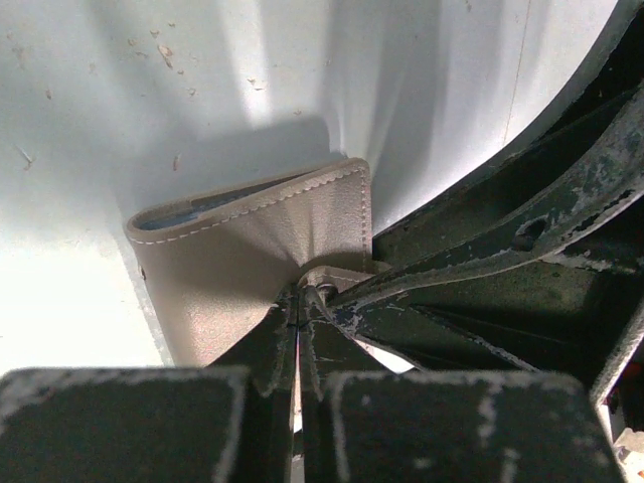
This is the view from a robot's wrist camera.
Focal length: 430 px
Which object lies further away from the lens, point <136, 46> or point <240, 273>? Answer in a sentence.
Of point <136, 46> and point <240, 273>, the more remote from the camera is point <240, 273>.
From where this photo was taken, how far away is point <330, 75> (millimetres)? Answer in a sentence.
In this image, the depth of point <330, 75> is roughly 132 mm.
What's the depth to point <158, 118> (millimetres)? Answer in a sentence.
Looking through the camera, point <158, 118> is about 113 mm away.
